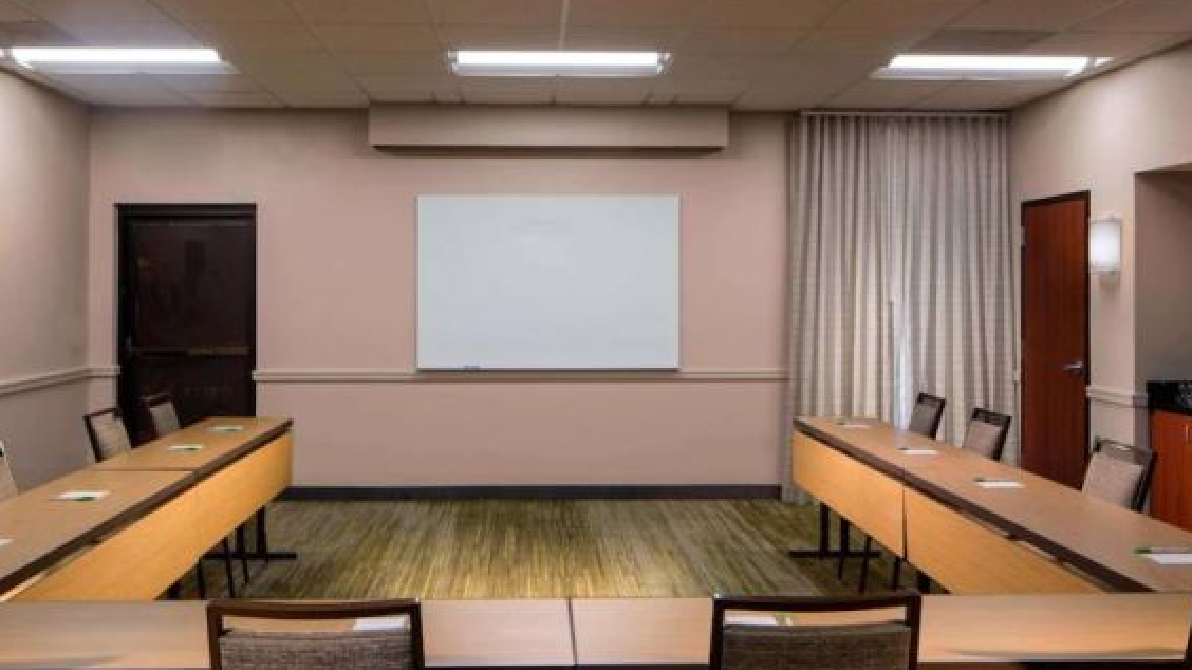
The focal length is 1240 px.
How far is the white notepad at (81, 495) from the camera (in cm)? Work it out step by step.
Edges: (57, 495), (106, 495)
True size ≈ 16.1 cm
Size in pixels = 106 − 57 = 49 px
Depth = focal length × true size / size in pixels = 1240 × 16.1 / 49 = 407.4 cm
